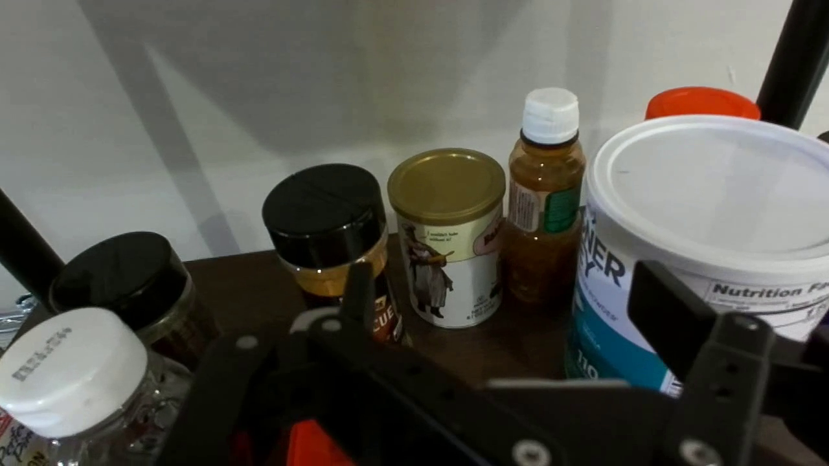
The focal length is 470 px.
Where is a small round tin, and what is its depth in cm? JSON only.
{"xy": [449, 240], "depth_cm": 26.9}
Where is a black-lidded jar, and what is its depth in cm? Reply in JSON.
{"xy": [327, 217], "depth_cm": 20.9}
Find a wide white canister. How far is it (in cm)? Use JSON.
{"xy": [712, 213], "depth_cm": 18.0}
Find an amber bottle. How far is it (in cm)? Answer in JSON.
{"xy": [544, 207], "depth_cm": 27.8}
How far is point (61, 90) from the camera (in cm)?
41.9
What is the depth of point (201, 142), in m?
0.461
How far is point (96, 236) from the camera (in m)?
0.524
